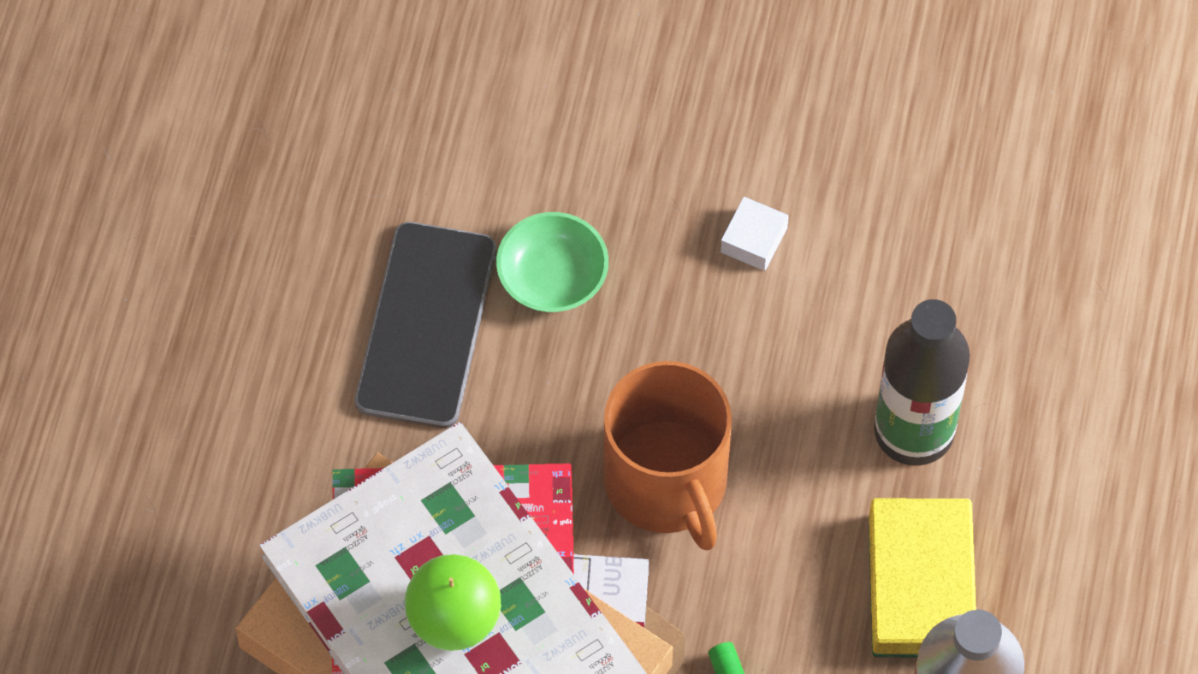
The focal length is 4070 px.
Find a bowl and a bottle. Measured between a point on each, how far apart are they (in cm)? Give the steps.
Bowl: pixel (552, 262), depth ≈ 290.6 cm
Bottle: pixel (922, 386), depth ≈ 273.0 cm
Offset across the image ≈ 26.4 cm
Depth offset = 290.6 − 273.0 = 17.6 cm
Distance = √(offset across the image² + depth offset²) = √(26.4² + 17.6²) = 31.7 cm
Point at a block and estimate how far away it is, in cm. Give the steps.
Location: (754, 233)
Opposite edges: (741, 260), (767, 207)
Size in pixels = √((767 − 741)² + (260 − 207)²) = 59 px
Real size ≈ 4.3 cm
Depth = focal length × real size / size in pixels = 4070 × 4.3 / 59 = 296.6 cm
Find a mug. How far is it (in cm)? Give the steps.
Location: (667, 449)
Opposite edges: (659, 532), (672, 361)
Size in pixels = √((672 − 659)² + (532 − 361)²) = 171 px
Real size ≈ 12.2 cm
Depth = focal length × real size / size in pixels = 4070 × 12.2 / 171 = 290.4 cm
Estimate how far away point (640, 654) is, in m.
2.664
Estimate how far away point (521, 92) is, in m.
2.972
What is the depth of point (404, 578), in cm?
264.6
